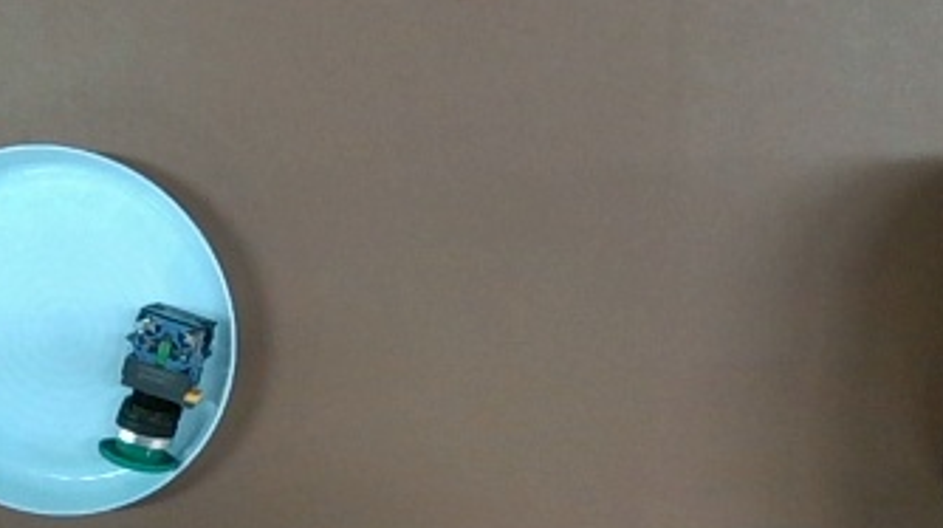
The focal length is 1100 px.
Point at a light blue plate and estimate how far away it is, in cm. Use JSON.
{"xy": [18, 269], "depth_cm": 54.9}
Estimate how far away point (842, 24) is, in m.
0.52
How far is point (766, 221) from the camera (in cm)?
53.4
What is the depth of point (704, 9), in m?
0.52
